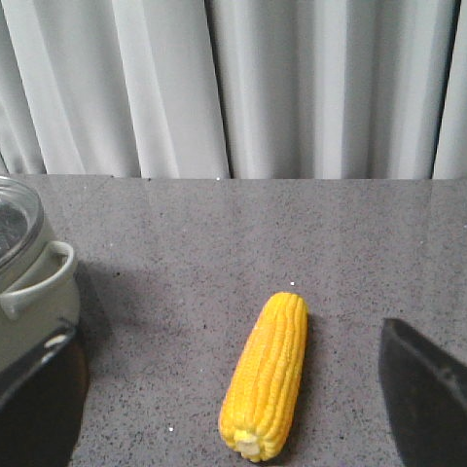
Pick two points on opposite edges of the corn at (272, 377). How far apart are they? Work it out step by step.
Actual span ≈ 5.0 cm
Edges: (237, 365), (299, 386)
Span in the image = √((299 - 237)² + (386 - 365)²) = 65 px
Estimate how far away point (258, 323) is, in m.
0.414
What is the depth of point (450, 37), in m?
0.590
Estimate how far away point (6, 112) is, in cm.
78.5
